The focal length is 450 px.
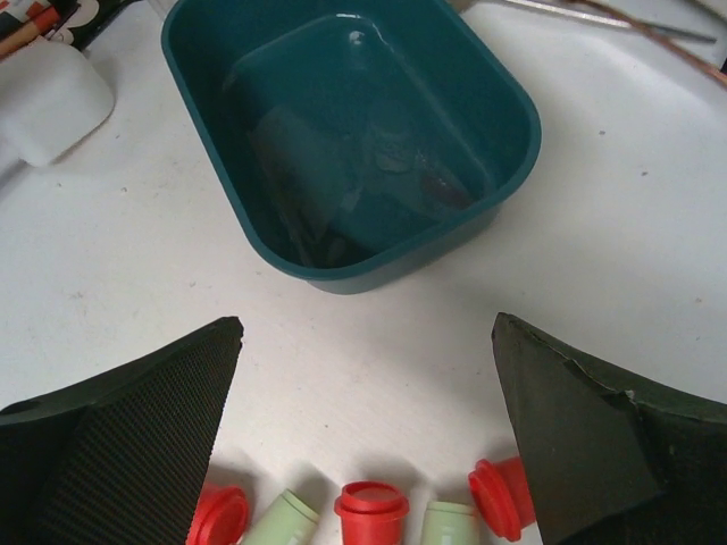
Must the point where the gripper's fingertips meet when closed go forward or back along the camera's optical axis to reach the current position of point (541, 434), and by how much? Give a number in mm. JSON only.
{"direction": "back", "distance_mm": 41}

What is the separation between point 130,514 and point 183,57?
290mm

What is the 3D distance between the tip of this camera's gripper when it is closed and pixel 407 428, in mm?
117

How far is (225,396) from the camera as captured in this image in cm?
13.8

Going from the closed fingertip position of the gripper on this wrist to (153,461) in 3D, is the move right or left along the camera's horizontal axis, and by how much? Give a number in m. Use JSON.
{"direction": "left", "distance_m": 0.039}

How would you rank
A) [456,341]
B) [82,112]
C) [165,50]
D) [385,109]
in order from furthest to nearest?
[82,112]
[385,109]
[165,50]
[456,341]

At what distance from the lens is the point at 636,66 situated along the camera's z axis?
0.304 m

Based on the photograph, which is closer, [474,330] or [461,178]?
[474,330]

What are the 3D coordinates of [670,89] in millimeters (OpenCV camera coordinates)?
(203, -124, 294)

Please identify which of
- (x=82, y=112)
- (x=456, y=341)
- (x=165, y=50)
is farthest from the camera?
(x=82, y=112)

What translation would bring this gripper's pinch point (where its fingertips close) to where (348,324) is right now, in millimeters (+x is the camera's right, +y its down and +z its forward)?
(-6, 11, 118)

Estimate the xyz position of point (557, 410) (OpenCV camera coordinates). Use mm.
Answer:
(42, 30, 99)

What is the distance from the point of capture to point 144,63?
14.63 inches

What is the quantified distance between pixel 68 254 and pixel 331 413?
22.2 centimetres

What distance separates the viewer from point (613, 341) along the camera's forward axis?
243 mm

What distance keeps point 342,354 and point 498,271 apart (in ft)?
0.343

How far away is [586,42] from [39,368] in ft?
1.430

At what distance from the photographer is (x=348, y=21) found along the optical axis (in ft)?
1.111

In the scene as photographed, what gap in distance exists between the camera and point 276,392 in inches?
10.19

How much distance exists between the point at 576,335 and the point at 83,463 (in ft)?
0.785

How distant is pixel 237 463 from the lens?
24.8cm

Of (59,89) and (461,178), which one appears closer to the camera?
(461,178)

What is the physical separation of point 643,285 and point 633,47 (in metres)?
0.179

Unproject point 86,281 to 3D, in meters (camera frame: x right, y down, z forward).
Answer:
(-0.193, 0.004, 0.304)

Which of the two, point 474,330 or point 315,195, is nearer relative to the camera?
point 474,330

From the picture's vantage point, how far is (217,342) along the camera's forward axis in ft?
0.430

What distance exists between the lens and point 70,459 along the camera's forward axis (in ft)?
0.223
